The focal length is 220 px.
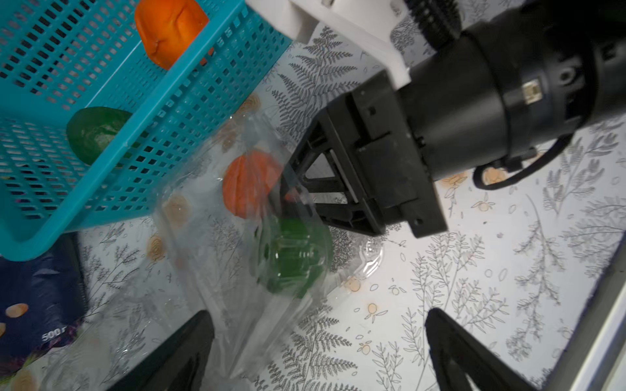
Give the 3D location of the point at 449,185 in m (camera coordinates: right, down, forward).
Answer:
(0.128, -0.008, 0.212)

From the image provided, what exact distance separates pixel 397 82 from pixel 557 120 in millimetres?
62

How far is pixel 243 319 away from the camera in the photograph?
0.225 metres

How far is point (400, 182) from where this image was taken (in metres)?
0.099

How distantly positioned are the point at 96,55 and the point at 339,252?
38.4cm

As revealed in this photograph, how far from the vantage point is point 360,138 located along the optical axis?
0.102 metres

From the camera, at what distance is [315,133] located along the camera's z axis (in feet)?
0.371

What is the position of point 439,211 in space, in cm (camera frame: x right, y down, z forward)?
(5.5, 0.7, 9.8)

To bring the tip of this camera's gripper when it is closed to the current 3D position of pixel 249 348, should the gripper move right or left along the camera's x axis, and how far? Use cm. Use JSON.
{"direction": "left", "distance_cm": 6.6}

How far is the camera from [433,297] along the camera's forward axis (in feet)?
0.649

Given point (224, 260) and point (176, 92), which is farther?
point (224, 260)

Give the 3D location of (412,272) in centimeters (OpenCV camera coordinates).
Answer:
(9.0, 6.8, 20.4)

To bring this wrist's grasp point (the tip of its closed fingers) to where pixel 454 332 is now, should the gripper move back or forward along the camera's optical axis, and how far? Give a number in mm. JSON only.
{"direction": "back", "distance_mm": 20}

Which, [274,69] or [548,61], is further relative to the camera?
[274,69]

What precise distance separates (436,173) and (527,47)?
54 millimetres

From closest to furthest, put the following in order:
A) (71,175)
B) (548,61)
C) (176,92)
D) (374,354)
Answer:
(548,61), (176,92), (374,354), (71,175)

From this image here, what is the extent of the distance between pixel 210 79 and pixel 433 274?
0.861 feet

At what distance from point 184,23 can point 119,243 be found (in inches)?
9.77

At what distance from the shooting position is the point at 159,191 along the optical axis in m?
0.243

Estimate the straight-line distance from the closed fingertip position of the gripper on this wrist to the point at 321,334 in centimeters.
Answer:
13.6

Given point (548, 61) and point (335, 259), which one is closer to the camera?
point (548, 61)

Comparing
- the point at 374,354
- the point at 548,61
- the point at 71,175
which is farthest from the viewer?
the point at 71,175

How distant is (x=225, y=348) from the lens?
0.731ft

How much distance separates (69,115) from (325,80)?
34.2cm

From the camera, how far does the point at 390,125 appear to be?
9.2cm

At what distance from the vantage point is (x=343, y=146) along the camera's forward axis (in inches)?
4.02

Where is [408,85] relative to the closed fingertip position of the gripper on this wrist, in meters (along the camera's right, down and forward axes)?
(0.043, -0.098, 0.008)
